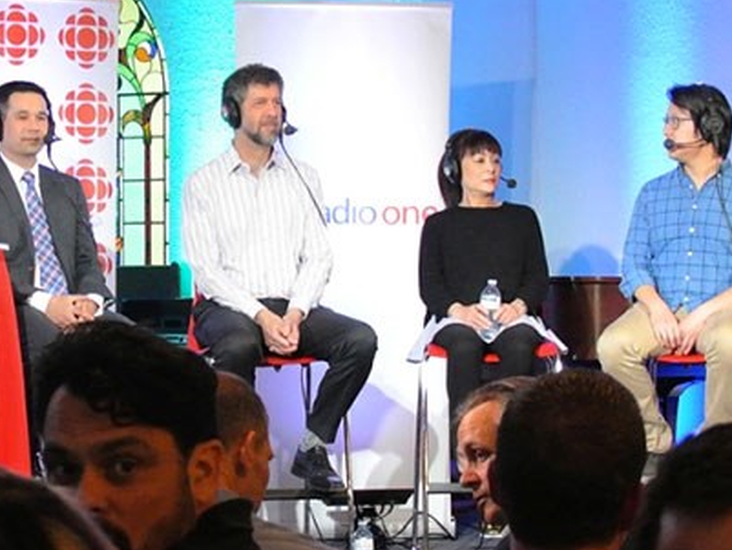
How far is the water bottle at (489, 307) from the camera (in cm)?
630.9
